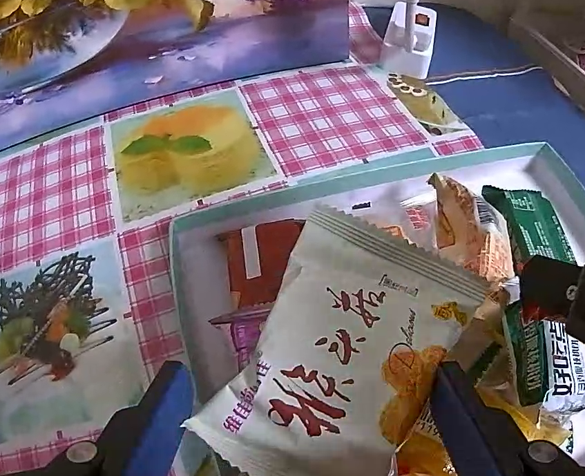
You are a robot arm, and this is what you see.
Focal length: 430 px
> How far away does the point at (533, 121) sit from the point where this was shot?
Roughly 35.9 cm.
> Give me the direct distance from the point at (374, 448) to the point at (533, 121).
Roughly 37.8 cm.
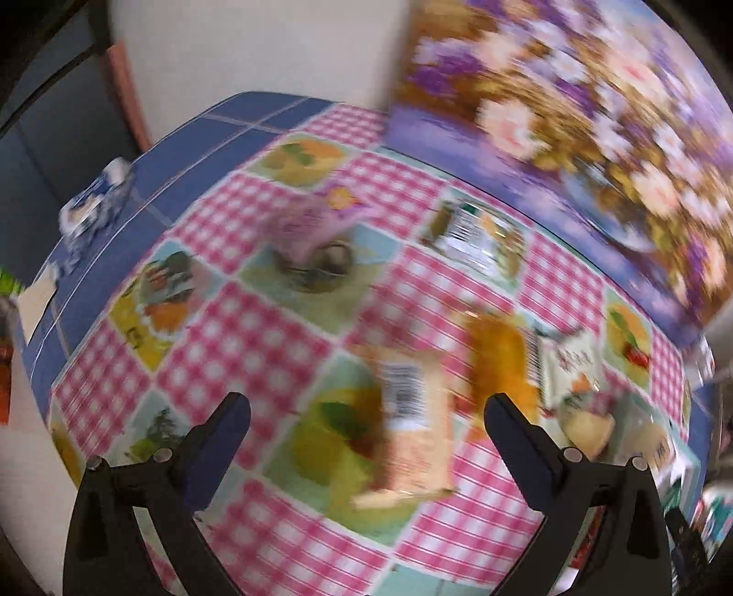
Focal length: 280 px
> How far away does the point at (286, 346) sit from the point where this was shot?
Roughly 22.2 cm.
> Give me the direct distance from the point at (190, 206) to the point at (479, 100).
Roughly 38.0 cm.
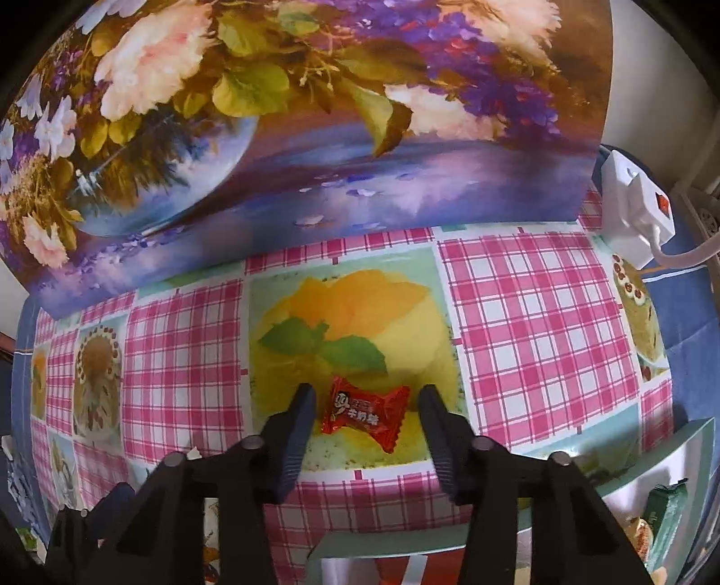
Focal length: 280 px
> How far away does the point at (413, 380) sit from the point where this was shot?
Roughly 13.4 cm.
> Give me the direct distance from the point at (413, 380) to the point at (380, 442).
Roughly 3.9 cm.
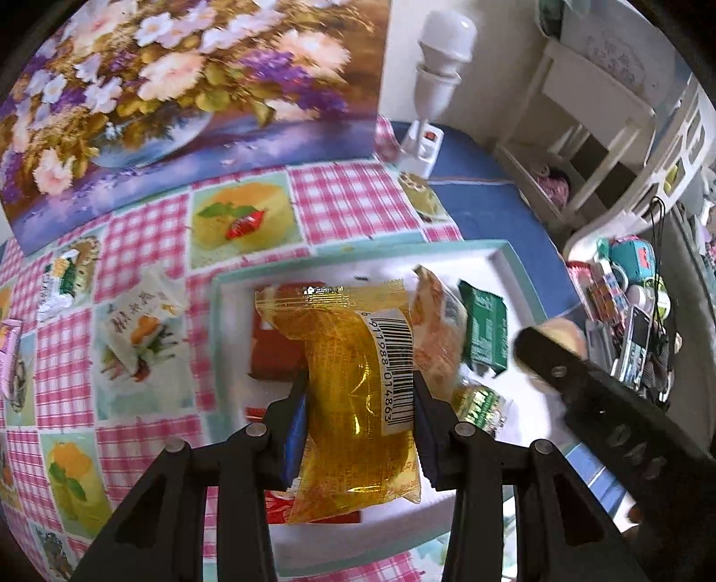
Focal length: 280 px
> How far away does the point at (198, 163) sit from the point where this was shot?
Roughly 25.4 cm.
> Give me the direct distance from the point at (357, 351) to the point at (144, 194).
Roughly 34.5 cm.
